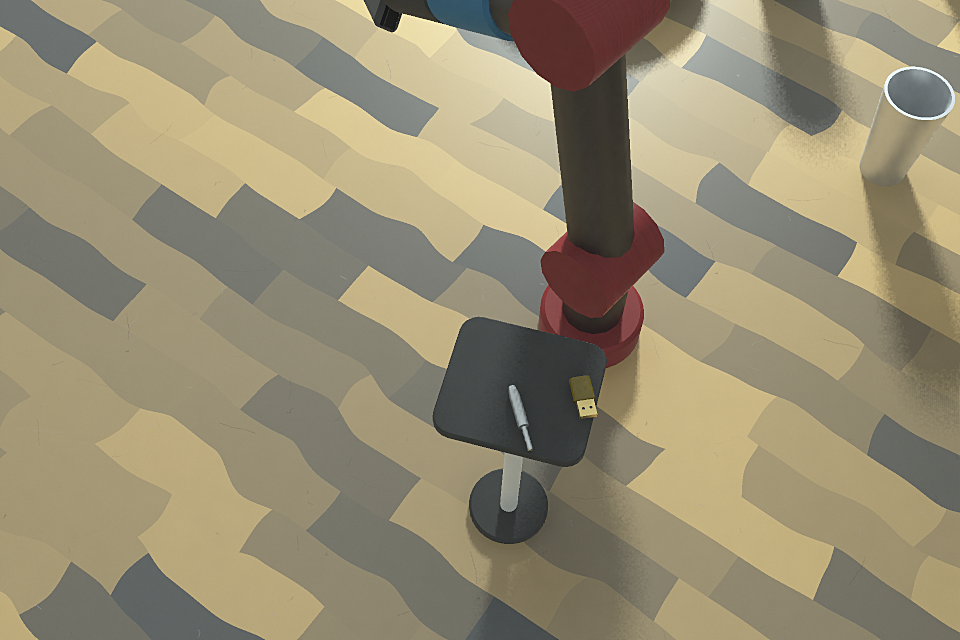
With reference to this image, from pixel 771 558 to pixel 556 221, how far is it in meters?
0.383

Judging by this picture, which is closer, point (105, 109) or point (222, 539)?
point (222, 539)

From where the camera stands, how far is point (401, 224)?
1.175 meters

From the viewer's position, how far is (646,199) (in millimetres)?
1196

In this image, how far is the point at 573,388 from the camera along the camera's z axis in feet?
2.717

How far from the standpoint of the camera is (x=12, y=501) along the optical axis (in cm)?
101.9

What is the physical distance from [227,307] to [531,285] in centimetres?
28.6

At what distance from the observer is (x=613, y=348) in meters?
1.069

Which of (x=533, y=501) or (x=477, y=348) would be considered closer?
(x=477, y=348)

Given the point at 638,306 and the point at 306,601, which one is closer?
the point at 306,601

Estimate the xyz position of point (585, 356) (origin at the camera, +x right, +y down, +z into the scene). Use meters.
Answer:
(0.075, 0.026, 0.849)

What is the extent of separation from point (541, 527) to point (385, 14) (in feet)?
1.438

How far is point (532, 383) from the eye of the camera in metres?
0.837

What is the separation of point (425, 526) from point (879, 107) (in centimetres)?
58.3

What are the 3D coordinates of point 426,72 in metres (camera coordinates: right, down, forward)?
(-0.057, -0.263, 1.276)

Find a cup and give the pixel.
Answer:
[901, 129]

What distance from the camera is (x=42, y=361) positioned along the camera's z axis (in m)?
1.089

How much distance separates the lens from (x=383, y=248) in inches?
45.66
